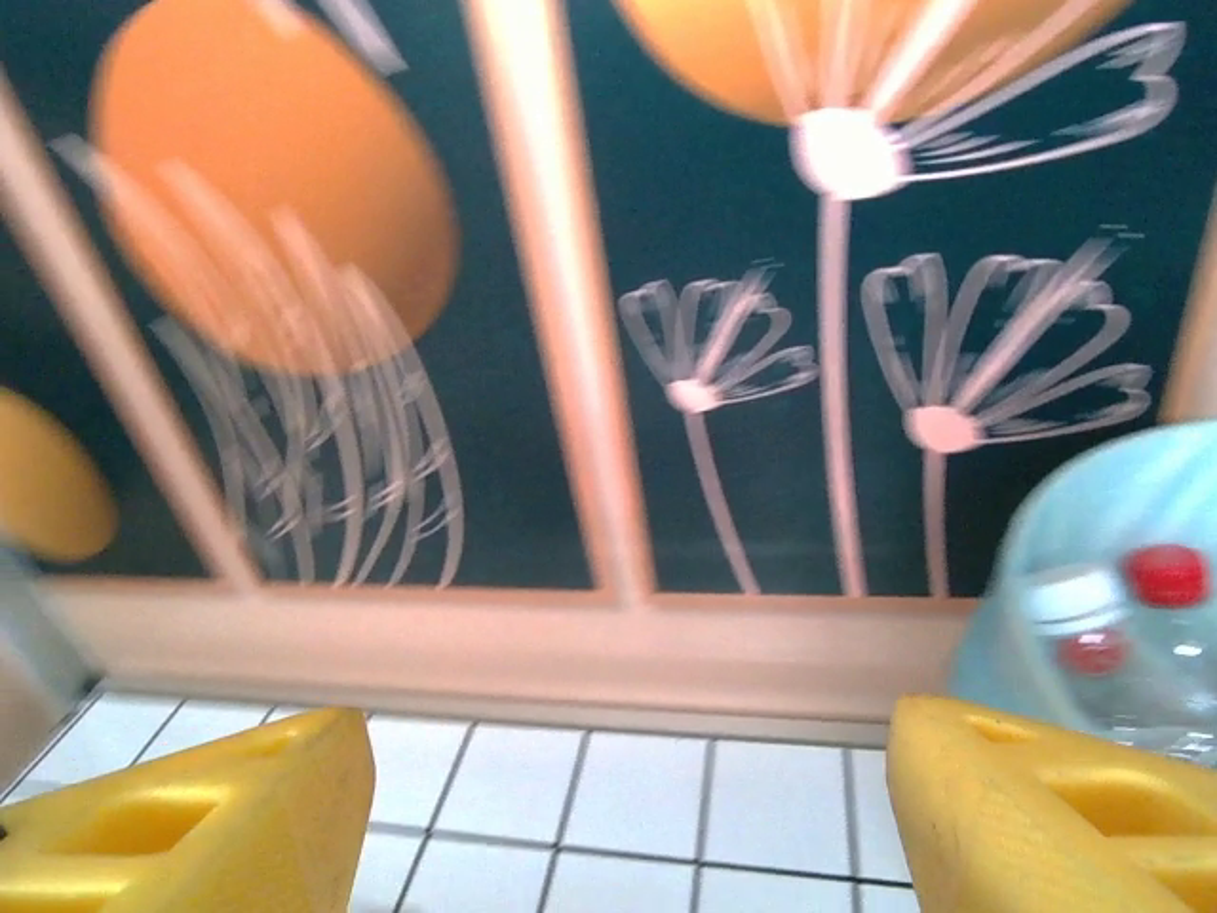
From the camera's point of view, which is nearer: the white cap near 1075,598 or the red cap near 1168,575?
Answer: the white cap
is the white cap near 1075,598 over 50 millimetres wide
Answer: no
